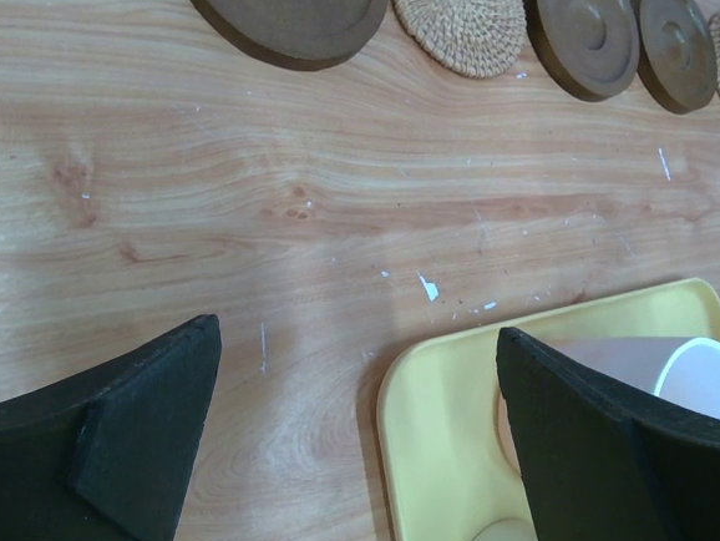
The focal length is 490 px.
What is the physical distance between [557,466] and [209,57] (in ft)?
0.675

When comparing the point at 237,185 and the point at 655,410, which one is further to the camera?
the point at 237,185

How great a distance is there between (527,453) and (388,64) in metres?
0.211

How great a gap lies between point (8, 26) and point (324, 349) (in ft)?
0.578

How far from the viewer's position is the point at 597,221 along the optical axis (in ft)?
1.077

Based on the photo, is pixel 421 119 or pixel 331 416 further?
pixel 421 119

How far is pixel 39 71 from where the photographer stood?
0.181m

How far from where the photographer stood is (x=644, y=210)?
35.6cm

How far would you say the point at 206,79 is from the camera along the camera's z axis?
0.212 metres

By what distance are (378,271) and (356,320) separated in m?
0.027

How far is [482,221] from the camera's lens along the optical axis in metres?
0.279

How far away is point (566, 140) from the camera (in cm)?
32.3

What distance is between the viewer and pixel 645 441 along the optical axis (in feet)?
0.234

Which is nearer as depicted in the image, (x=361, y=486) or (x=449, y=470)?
(x=361, y=486)

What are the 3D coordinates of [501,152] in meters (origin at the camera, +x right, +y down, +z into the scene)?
(0.085, -0.071, 0.292)

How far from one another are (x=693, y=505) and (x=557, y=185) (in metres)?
0.279

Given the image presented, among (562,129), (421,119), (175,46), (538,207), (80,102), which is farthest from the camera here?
(562,129)

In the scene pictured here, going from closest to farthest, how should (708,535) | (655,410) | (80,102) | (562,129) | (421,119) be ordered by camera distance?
(708,535), (655,410), (80,102), (421,119), (562,129)

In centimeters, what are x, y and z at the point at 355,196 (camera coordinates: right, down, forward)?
(-0.2, -3.6, 24.0)

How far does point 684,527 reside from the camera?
0.064 metres

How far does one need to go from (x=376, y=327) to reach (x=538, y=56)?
0.217 m

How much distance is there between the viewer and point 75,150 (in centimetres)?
18.4

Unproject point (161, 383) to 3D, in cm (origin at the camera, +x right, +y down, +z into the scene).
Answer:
(-4.3, 2.5, 10.5)
